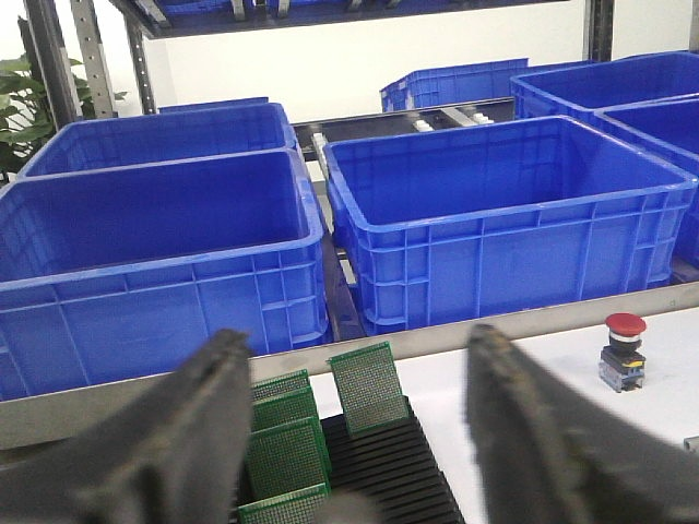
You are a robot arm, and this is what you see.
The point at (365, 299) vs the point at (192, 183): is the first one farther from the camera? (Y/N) N.
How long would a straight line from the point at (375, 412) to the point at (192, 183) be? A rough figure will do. roughly 50 centimetres
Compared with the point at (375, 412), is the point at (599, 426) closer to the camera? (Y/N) Y.
